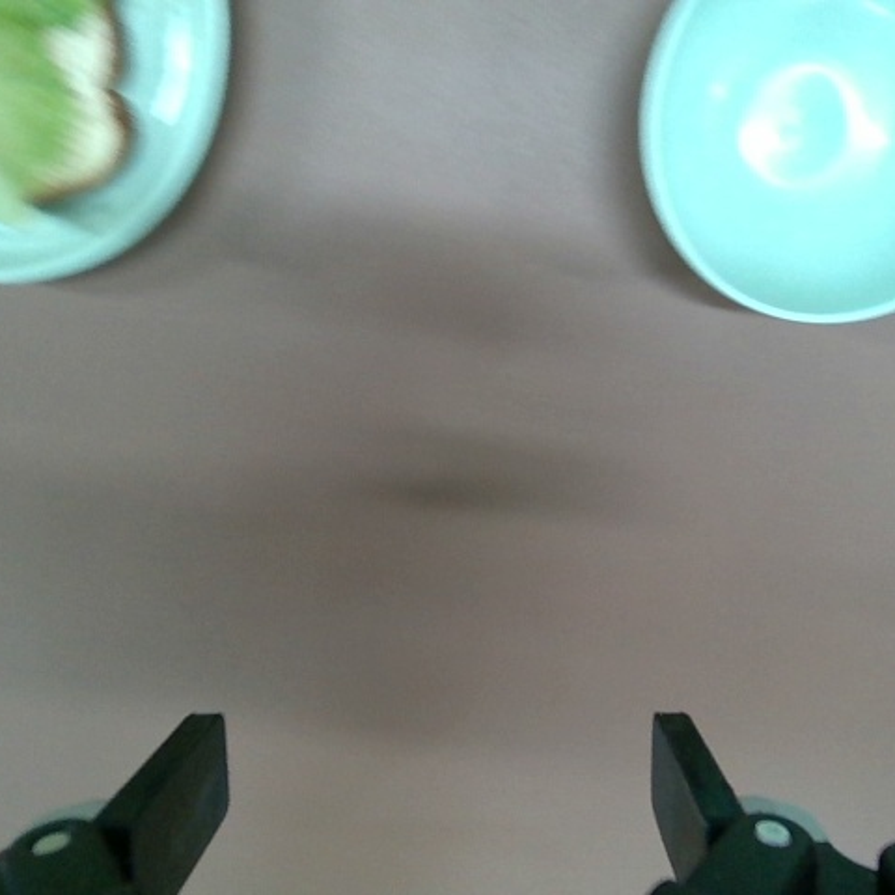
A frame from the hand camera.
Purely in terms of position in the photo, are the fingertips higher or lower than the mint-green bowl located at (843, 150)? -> lower
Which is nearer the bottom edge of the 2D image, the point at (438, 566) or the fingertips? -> the fingertips
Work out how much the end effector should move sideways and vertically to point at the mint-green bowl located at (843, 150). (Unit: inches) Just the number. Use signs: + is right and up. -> [5.8, 6.7]
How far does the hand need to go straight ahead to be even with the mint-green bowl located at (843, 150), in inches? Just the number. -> 5.0
